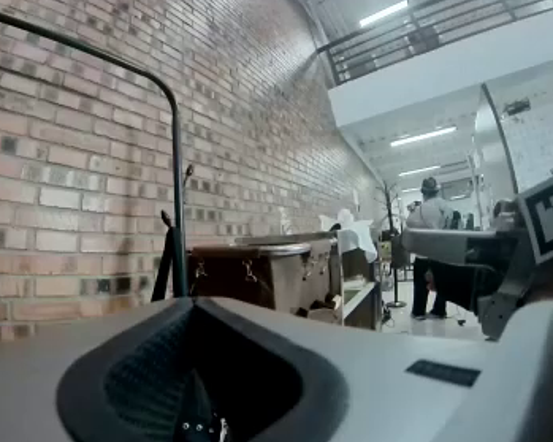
farther target (pixel (312, 10), pixel (187, 127)): pixel (312, 10)
pixel (197, 257) depth from viewpoint: 79.6 cm
distance from camera to pixel (385, 140): 478.9 cm
pixel (57, 132) compared to pixel (10, 146), nearer: pixel (10, 146)
pixel (148, 73) z distance from camera: 51.3 cm
pixel (312, 10) to pixel (385, 140) dist: 326.6 cm
3D dist pixel (10, 146) to pixel (148, 73): 44.0 cm
